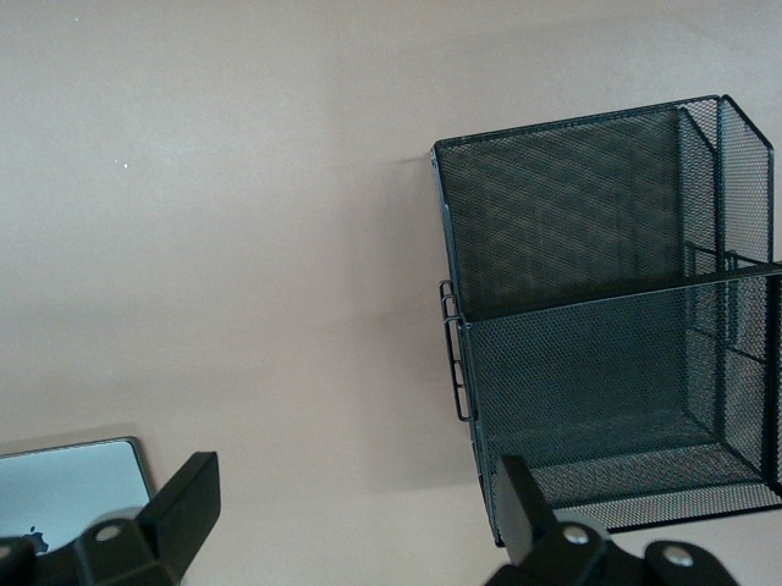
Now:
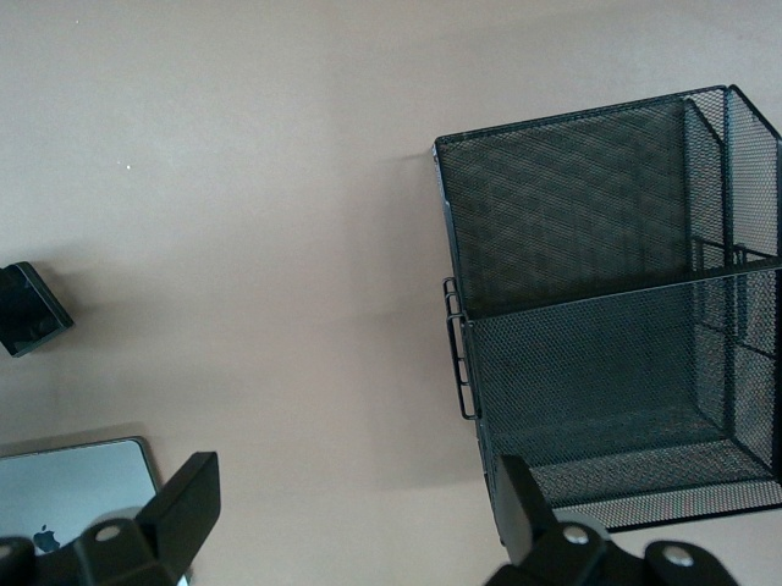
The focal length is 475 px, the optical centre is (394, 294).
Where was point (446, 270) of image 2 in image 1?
[443, 273]
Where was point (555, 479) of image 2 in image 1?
[549, 481]
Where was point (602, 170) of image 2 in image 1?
[598, 176]
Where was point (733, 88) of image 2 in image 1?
[726, 98]
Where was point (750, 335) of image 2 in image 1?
[741, 340]
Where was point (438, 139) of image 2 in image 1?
[437, 143]
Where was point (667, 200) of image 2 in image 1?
[661, 207]
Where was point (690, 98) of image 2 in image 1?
[684, 107]
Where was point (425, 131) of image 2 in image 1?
[425, 134]
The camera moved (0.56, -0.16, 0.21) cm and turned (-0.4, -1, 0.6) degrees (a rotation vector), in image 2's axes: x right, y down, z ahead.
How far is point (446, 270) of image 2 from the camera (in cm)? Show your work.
Same point in image 1: (443, 273)
Lens distortion: small
Without the rotation = (443, 273) rotated by (0.4, 1, -0.6) degrees = (451, 269)
Disparity in x = 451 - 446 = 5 px, too small to triangulate
Depth ~ 49.1 cm
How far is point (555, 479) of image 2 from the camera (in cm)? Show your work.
Same point in image 1: (549, 481)
Lens distortion: small
Without the rotation = (549, 481) rotated by (0.4, 1, -0.6) degrees = (560, 477)
Disparity in x = 560 - 555 = 5 px, too small to triangulate
Depth ~ 46.2 cm
